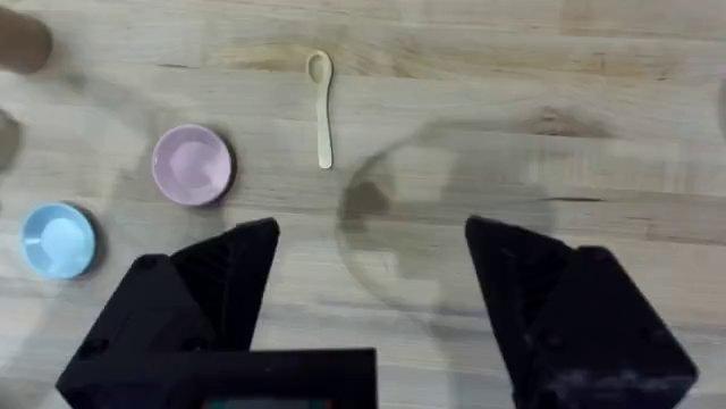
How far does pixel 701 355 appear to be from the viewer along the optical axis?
39.2 centimetres

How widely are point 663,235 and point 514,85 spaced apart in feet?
0.647

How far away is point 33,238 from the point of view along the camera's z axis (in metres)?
0.424

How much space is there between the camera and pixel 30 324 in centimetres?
43.9

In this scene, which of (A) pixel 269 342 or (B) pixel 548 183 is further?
(A) pixel 269 342

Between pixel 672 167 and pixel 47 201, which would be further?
pixel 47 201

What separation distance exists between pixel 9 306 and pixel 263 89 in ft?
1.172

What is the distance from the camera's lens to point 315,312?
0.416m

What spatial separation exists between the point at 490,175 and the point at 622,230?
13.3 centimetres

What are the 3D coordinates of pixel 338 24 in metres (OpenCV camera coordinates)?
(-0.028, -0.165, 0.392)

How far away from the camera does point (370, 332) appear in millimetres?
414

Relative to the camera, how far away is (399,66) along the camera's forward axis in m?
0.391

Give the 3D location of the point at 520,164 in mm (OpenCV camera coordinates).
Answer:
(143, -32, 390)

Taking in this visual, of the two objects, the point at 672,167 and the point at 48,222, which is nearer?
the point at 672,167

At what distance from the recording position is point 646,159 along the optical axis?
38.2 centimetres

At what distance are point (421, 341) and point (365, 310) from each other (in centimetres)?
6.3

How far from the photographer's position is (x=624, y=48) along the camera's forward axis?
0.376 m

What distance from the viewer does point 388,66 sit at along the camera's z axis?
1.285ft

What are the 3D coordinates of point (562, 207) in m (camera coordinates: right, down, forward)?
(0.183, 0.008, 0.391)

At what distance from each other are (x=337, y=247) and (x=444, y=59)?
0.206 metres

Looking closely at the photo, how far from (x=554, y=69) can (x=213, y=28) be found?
324 mm
